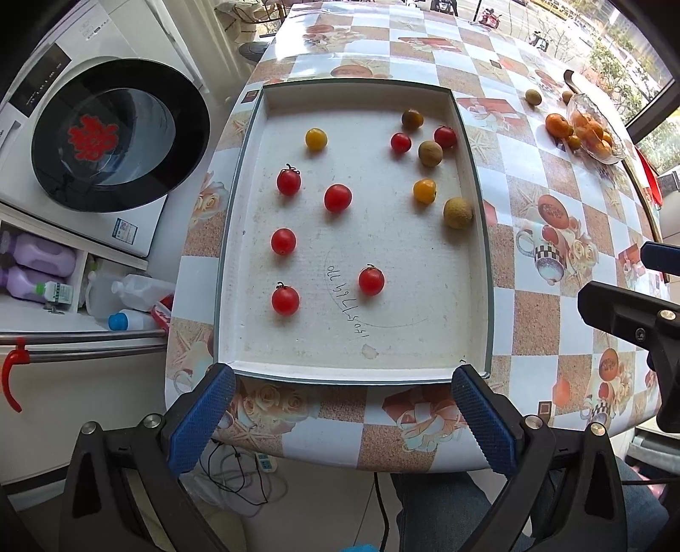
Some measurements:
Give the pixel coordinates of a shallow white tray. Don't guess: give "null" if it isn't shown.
(476, 204)
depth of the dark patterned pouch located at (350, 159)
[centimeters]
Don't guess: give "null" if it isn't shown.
null
